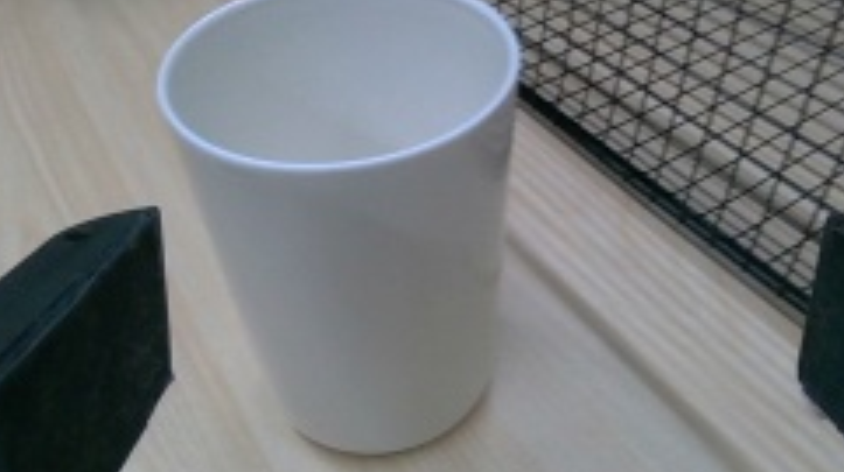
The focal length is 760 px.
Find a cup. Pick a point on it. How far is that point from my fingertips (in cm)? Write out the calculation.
Where the fingertips would meet: at (468, 232), depth ≈ 11.2 cm
Cup: at (351, 204), depth ≈ 13.4 cm
Forward = object depth - fingertip depth = 13.4 - 11.2 = 2.2 cm
Right of the fingertips ≈ -1.9 cm
Down from the fingertips ≈ -0.4 cm
Distance = sqrt(forward^2 + right^2 + down^2) = sqrt(2.2^2 + (-1.9)^2 + (-0.4)^2) = 2.9 cm
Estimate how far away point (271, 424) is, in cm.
20.7
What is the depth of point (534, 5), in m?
0.367
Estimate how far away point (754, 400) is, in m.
0.205
